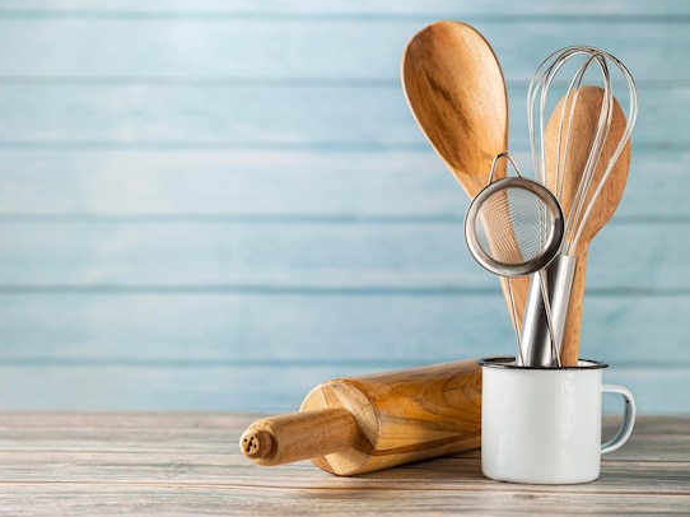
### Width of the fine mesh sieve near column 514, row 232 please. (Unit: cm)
~6.3 cm

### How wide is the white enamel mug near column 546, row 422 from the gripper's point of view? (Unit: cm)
~7.4 cm

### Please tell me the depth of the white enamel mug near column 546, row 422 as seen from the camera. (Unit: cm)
~86.3 cm

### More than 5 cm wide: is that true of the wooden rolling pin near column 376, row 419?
Yep

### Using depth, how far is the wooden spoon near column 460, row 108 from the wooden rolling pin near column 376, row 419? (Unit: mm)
~228 mm

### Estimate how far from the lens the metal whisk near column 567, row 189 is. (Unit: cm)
~92.4 cm

